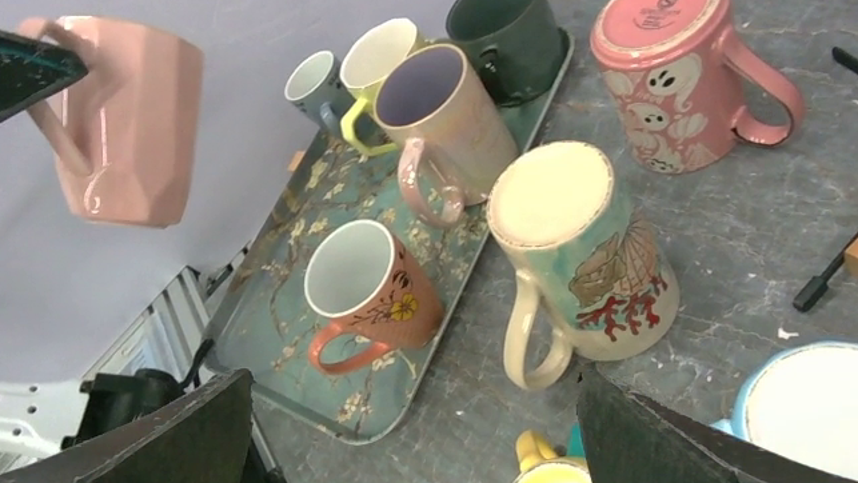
(1) If the wrist rolled 180 degrees so the camera is upside down, would the pink patterned mug at (675, 59) show up to the left or right of the blue mug at (841, 407)?
Solution: right
(2) Splitting the picture with one vertical line so the blue mug at (841, 407) and the pink patterned mug at (675, 59) land on different sides, which side gets the pink patterned mug at (675, 59): left or right?
Solution: left
